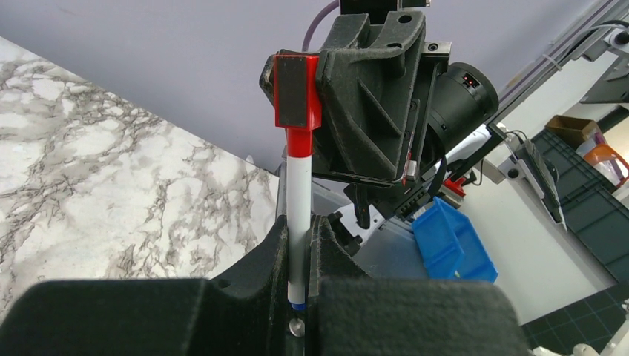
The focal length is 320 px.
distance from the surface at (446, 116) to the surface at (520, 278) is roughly 2263 millimetres
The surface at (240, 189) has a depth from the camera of 629 millimetres.
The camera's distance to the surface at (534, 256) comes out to 2048 millimetres.
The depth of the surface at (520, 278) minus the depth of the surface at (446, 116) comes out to 1796 millimetres.
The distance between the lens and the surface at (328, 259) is 91 millimetres.
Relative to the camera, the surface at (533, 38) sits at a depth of 606 millimetres.
